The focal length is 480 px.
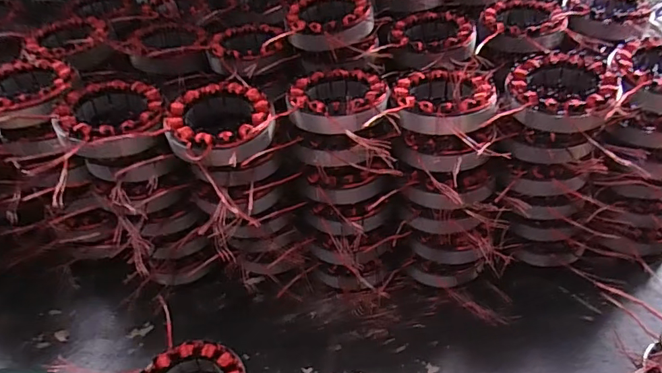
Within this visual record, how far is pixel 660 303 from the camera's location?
0.440 metres

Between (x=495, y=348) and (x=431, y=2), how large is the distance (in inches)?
16.05

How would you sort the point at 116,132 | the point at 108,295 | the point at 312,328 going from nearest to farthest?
the point at 116,132, the point at 312,328, the point at 108,295

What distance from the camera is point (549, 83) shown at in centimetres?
42.3

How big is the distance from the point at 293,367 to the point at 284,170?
6.82 inches

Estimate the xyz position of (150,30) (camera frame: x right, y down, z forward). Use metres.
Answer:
(-0.197, -0.170, 0.544)

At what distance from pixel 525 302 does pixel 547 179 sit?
12.4 cm

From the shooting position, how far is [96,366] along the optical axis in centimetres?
42.7

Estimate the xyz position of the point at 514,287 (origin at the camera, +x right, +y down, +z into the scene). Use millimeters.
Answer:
(178, 98, 455)

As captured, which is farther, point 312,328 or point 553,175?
point 312,328

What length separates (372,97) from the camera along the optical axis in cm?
39.5

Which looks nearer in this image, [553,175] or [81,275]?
[553,175]

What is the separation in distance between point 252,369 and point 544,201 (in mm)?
300

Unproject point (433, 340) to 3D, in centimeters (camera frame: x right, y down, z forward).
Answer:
(9.2, 13.9, 42.3)

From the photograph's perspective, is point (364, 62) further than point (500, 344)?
Yes

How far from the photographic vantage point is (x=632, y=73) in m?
0.386

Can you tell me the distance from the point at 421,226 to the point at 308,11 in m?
0.250

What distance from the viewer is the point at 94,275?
0.499m

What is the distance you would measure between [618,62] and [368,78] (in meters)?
0.211

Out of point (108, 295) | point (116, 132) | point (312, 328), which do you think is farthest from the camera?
point (108, 295)

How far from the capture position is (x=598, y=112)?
355 millimetres

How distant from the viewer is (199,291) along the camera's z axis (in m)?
0.486

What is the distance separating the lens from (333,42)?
45.8 cm
